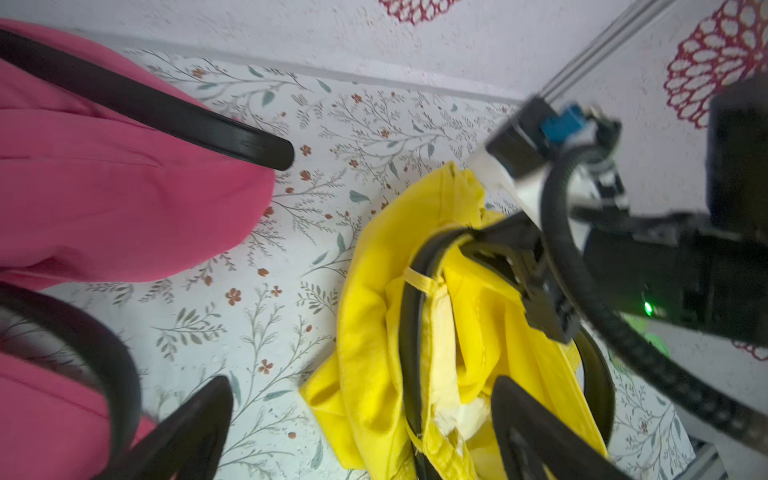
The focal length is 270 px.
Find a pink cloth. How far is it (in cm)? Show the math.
Position in the image: (124, 204)
Opposite edges: (74, 280), (138, 122)
Apparent size = √((138 − 74)² + (280 − 122)²) = 170 px
Actual size ≈ 14.3 cm
Depth = focal length × actual size ÷ apparent size = 270 × 14.3 ÷ 170 = 22.7 cm
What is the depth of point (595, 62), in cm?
58.1
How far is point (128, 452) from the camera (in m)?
0.063
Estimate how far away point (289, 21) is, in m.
0.395
